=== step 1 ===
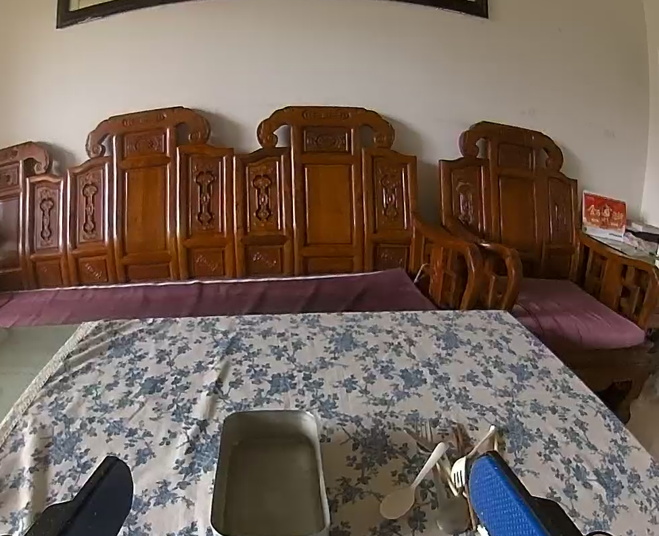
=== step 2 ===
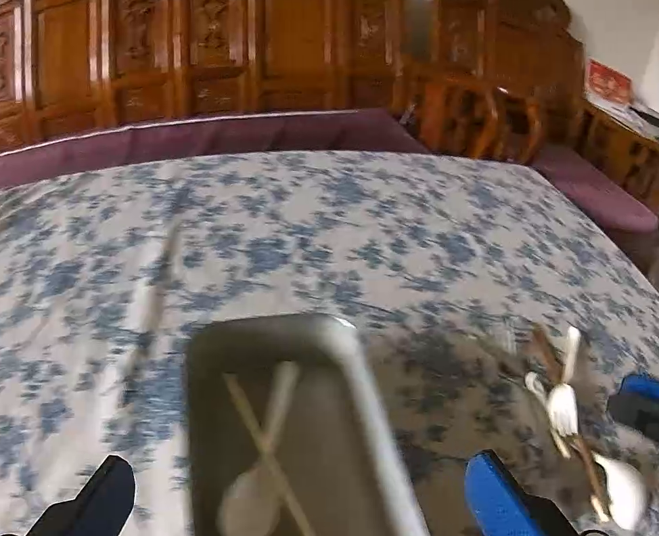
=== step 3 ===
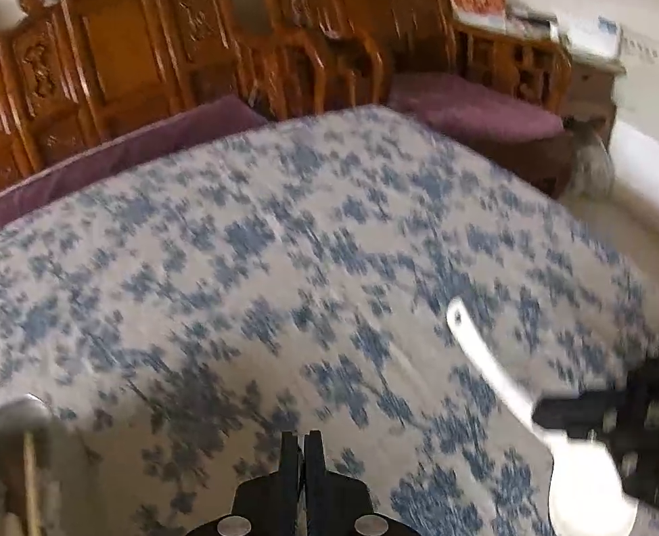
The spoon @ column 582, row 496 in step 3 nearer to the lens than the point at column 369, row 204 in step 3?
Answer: yes
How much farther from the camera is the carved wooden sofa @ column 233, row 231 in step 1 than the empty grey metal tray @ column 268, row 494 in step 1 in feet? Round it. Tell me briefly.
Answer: The gap is 4 feet.
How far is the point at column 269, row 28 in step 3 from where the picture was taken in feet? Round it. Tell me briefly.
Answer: Estimated at 4 feet.
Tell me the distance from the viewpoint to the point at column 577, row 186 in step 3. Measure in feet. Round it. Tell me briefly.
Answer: The depth is 5 feet.
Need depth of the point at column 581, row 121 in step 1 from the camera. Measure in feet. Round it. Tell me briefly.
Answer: Somewhere near 5 feet.
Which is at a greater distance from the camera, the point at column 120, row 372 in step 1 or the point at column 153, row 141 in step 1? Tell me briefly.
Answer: The point at column 153, row 141 in step 1 is farther.
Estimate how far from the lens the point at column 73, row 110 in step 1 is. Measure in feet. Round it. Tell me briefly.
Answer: Approximately 5 feet.
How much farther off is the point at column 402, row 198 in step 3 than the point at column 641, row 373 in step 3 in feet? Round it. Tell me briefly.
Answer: I'd say 1 foot.
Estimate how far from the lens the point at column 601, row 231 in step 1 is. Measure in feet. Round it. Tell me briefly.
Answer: The camera is 6 feet from the point at column 601, row 231 in step 1.
